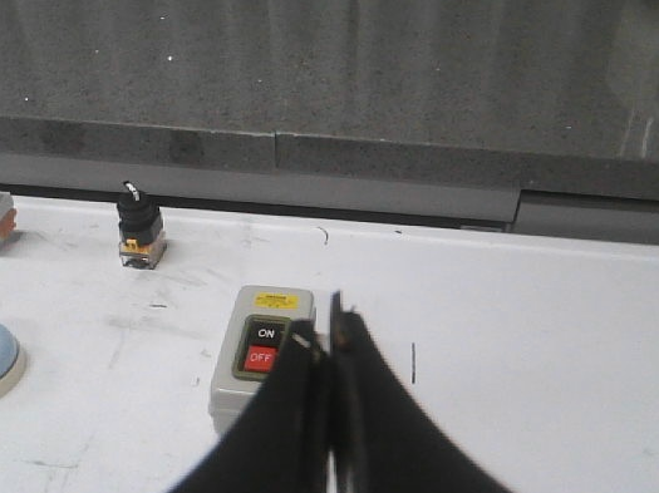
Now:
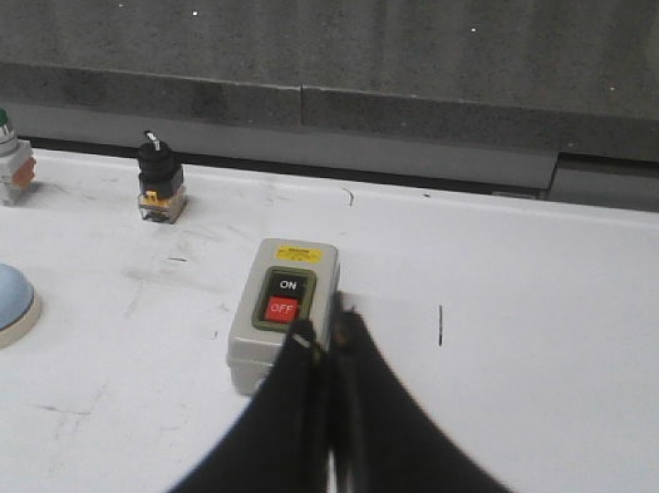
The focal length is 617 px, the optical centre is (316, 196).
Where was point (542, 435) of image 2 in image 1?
[511, 469]
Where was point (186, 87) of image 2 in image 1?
[163, 135]
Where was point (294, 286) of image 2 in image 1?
[272, 334]
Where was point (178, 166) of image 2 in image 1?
[157, 212]
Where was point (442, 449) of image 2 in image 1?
on the gripper
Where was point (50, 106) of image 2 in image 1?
[30, 154]
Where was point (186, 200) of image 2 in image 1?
[165, 244]
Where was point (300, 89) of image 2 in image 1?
[274, 135]
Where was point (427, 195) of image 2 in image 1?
[398, 231]
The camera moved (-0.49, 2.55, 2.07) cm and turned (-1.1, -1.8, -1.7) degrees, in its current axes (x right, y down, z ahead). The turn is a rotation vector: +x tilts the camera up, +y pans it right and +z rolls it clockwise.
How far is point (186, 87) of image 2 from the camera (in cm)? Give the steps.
In image 1: (163, 135)
Lens distortion: small
With the camera's turn undone = (163, 135) rotated by (1.1, 1.8, 1.7) degrees = (185, 119)
Shift in y = 119 − 87 = 32 px
Pixels from centre = 119 − 196 = -77 px
Depth = (focal length × move down − pixels from centre × move ahead) / shift = (617 × 2.55 − (-77) × 2.07) / 32 = (1573.35 − (-159.39)) / 32 = 1732.74 / 32 = 54.1 cm
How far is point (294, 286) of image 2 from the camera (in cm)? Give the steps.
In image 1: (272, 334)
Lens distortion: small
With the camera's turn undone = (272, 334) rotated by (1.1, 1.8, 1.7) degrees = (288, 320)
Shift in y = 320 − 286 = 34 px
Pixels from centre = 320 − 196 = 124 px
Depth = (focal length × move down − pixels from centre × move ahead) / shift = (617 × 2.55 − 124 × 2.07) / 34 = (1573.35 − 256.68) / 34 = 1316.67 / 34 = 38.7 cm
